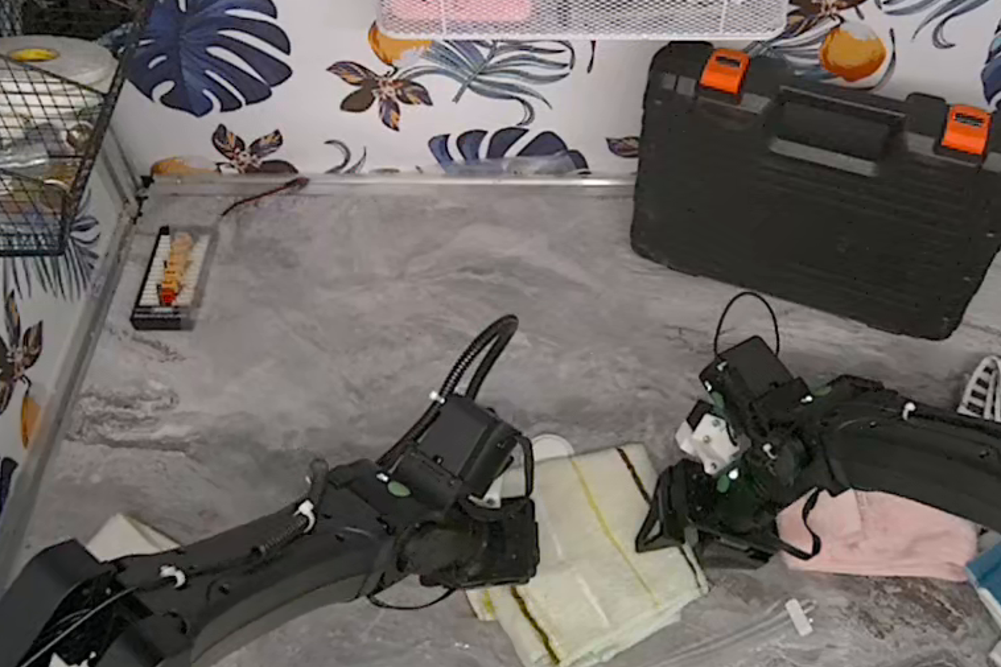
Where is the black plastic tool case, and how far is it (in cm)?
(738, 175), 93.8 cm
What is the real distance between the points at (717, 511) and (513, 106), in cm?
57.8
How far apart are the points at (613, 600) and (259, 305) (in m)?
0.53
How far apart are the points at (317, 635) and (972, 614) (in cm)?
59.4
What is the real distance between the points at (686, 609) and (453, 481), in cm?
30.3
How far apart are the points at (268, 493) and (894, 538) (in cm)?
60.2
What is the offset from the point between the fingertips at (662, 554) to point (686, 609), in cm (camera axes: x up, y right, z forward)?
-4.0, 1.7, -3.4
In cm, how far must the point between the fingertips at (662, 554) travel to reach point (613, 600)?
7.2
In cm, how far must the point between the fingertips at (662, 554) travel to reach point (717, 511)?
11.0
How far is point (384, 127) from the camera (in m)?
1.22
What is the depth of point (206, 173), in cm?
127.7
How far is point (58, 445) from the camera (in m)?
1.03
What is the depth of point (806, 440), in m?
0.70
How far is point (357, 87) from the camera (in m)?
1.18
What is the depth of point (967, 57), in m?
1.12
